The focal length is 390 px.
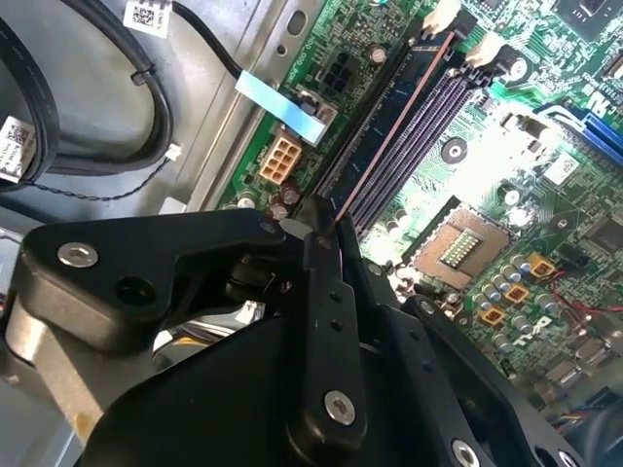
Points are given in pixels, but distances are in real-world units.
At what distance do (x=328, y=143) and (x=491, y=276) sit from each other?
0.119 metres

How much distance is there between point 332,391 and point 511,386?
0.055m

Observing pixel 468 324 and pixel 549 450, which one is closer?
pixel 549 450

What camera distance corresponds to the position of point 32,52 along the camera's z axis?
0.154 metres

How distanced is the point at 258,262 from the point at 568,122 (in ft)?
0.453

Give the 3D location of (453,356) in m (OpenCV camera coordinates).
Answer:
(0.037, 0.032, 0.099)

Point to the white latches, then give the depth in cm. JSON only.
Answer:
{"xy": [443, 15], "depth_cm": 12.9}

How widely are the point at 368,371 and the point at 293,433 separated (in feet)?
0.089

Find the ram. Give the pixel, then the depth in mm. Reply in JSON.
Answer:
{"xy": [384, 131], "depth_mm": 147}

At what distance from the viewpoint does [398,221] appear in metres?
0.186

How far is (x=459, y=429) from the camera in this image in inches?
2.68

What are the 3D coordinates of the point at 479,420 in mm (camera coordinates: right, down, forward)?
(39, 44, 89)

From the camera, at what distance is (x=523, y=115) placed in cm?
16.5

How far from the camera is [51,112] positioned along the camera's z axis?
0.466 feet

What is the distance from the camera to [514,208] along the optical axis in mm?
188

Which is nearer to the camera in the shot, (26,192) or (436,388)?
(436,388)

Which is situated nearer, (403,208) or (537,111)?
(537,111)

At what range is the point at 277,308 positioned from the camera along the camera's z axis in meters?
0.106

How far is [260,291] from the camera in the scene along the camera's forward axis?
0.109 metres
